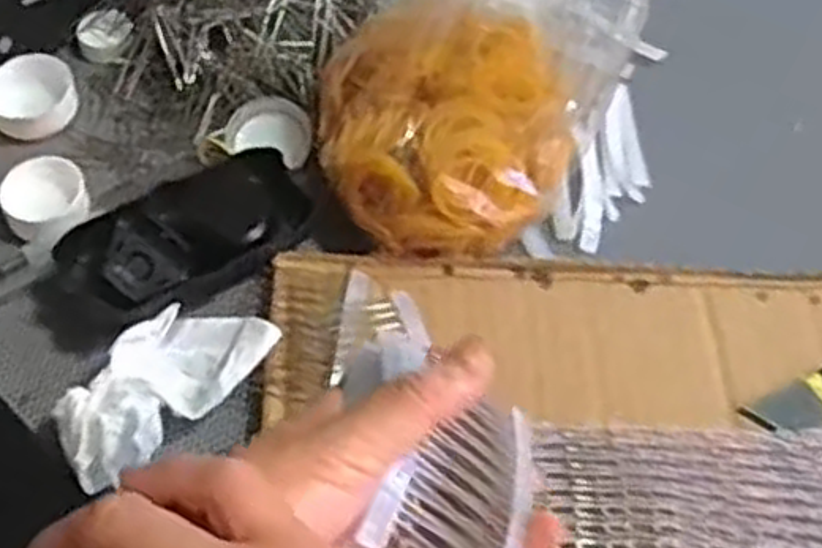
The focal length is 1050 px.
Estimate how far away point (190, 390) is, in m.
0.392
